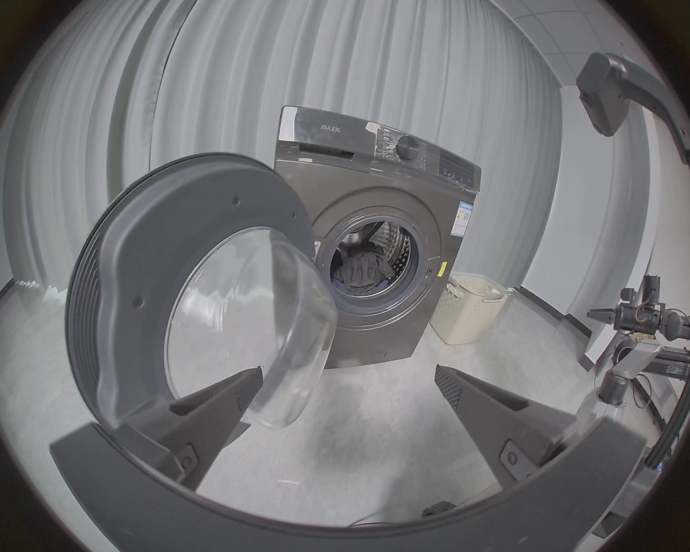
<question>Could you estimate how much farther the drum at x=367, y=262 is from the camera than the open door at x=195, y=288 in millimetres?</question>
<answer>About 551 millimetres</answer>
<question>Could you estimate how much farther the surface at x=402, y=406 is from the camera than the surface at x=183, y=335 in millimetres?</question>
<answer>About 469 millimetres</answer>
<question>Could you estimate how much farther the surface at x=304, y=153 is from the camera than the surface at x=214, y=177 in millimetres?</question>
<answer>About 221 millimetres</answer>
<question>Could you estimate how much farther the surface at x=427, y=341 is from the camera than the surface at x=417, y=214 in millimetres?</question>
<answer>About 469 millimetres</answer>
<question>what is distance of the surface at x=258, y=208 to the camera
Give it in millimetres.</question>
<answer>About 204 millimetres</answer>
